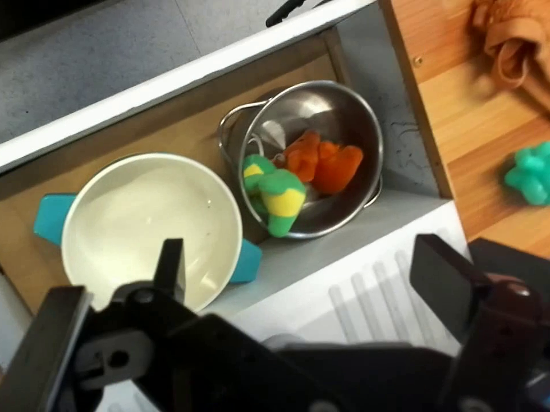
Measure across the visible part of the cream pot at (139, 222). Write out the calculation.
Actual size ≈ 12.3 cm
Opposite edges: (62, 230), (242, 232)
Apparent size = √((242 - 62)² + (232 - 230)²) = 180 px
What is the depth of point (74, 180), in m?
0.330
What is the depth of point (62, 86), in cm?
75.9
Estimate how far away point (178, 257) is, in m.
0.138
